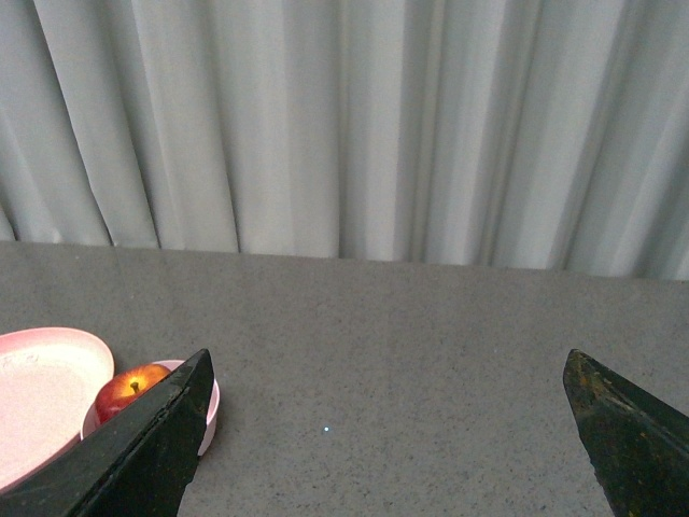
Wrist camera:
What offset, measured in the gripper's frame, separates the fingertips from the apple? 193 mm to the left, 206 mm down, 182 mm forward
